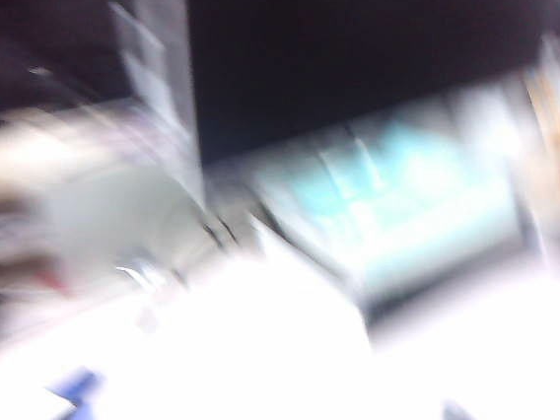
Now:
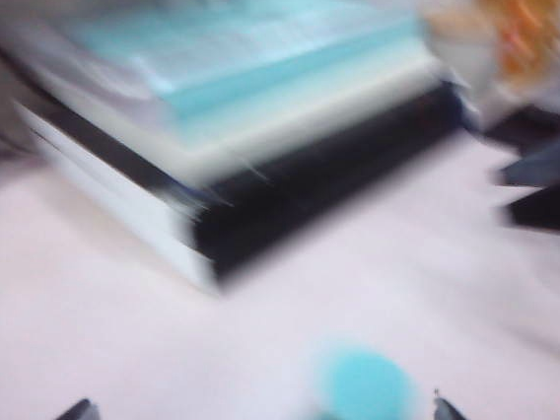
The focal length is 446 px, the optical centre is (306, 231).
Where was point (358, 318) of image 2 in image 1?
[453, 372]
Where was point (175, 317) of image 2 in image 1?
[350, 359]
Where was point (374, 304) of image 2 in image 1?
[462, 364]
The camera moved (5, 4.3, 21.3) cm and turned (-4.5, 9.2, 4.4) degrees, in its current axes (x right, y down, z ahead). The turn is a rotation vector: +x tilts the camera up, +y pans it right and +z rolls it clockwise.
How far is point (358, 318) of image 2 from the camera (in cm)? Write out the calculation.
Match in image 1: (453, 372)
Lens distortion: small
Corrected for the turn = (453, 372) rotated by (4.5, -9.2, -4.4) degrees = (383, 321)
Disparity in x = 383 - 358 = 25 px
Pixels from centre = 383 - 306 = 77 px
Depth = (focal length * move right - pixels from centre * move ahead) / disparity = (446 * 5 - 77 * 21.3) / 25 = (2230 - 1640.1) / 25 = 589.9 / 25 = 23.6 cm
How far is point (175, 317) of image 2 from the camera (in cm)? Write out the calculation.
Match in image 1: (350, 359)
Lens distortion: small
Corrected for the turn = (350, 359) rotated by (4.5, -9.2, -4.4) degrees = (286, 320)
Disparity in x = 286 - 175 = 111 px
Pixels from centre = 286 - 306 = -20 px
Depth = (focal length * move right - pixels from centre * move ahead) / disparity = (446 * 5 - (-20) * 21.3) / 111 = (2230 - (-426)) / 111 = 2656 / 111 = 23.9 cm
